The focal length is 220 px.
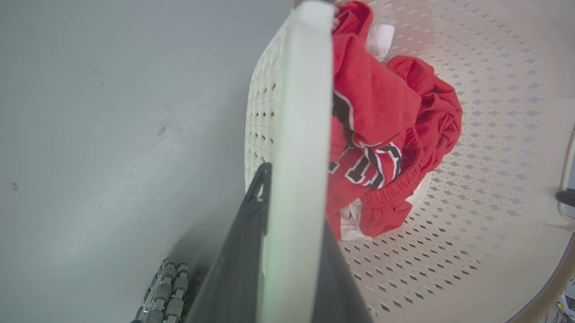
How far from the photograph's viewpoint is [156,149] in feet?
1.14

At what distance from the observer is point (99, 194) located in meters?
0.34

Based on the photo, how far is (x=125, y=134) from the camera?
0.34 metres

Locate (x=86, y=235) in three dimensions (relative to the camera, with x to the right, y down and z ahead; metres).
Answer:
(-0.322, 0.130, 0.341)

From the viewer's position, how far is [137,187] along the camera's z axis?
348 millimetres

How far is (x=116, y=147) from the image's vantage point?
34.1 centimetres

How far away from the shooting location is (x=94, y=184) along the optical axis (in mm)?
341

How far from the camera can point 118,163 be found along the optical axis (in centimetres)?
34.4

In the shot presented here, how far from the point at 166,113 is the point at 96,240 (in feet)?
0.78

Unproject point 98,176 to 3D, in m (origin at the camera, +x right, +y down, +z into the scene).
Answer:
(-0.299, 0.033, 0.340)

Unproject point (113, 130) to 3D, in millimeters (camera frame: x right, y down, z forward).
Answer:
(-271, -40, 337)

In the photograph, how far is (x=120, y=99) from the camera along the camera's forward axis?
331mm

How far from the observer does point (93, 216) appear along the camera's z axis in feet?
1.13
